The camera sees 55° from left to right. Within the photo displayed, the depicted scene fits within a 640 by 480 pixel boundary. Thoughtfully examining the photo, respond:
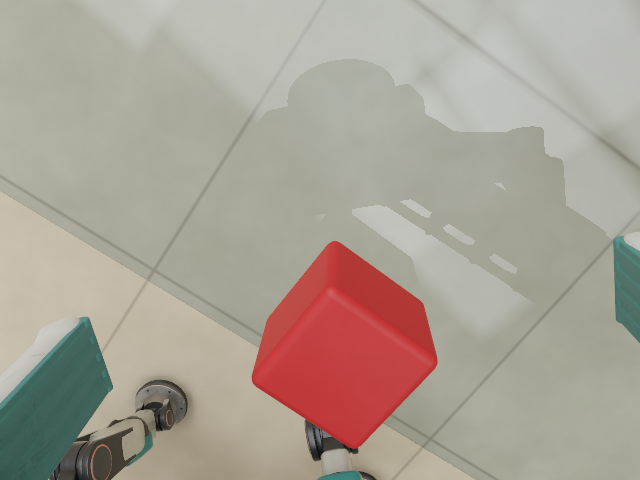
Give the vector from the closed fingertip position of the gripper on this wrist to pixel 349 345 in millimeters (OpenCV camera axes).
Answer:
(1, 8, -1)

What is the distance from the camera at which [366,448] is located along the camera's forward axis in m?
1.165

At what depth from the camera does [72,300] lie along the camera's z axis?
1.085 meters

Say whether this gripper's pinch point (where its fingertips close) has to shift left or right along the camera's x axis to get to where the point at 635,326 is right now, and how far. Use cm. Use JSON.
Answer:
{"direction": "right", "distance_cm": 7.1}

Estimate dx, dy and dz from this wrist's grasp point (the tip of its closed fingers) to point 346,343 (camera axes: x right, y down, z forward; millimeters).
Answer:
(0, 7, -2)

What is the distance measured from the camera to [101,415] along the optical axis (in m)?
1.167

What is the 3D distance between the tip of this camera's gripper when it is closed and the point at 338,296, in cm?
0.9

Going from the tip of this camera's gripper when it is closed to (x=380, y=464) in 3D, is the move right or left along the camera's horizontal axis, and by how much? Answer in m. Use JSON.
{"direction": "right", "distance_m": 0.109}

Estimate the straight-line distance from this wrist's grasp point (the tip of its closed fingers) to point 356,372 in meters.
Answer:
0.017

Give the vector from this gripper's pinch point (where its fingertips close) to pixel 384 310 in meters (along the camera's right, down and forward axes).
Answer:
(0.011, -0.001, 0.004)

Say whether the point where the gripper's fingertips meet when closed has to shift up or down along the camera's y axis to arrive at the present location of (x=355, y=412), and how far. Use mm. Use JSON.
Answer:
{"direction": "down", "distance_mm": 29}

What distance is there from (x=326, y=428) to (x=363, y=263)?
5.2 centimetres

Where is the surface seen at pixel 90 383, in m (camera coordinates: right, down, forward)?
(-0.064, 0.040, 0.170)

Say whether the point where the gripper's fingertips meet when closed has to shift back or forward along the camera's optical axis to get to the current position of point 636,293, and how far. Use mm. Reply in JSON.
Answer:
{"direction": "back", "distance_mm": 23}

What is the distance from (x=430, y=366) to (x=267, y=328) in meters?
0.056

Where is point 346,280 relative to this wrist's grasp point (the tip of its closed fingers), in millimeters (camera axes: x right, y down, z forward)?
(0, -10, 4)

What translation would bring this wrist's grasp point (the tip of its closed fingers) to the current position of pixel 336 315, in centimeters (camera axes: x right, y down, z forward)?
(-0.3, -0.1, -0.4)

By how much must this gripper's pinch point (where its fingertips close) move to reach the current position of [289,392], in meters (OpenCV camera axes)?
(-0.016, 0.023, 0.005)

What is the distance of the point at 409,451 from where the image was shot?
116.3 cm

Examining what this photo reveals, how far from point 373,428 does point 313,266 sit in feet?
0.174
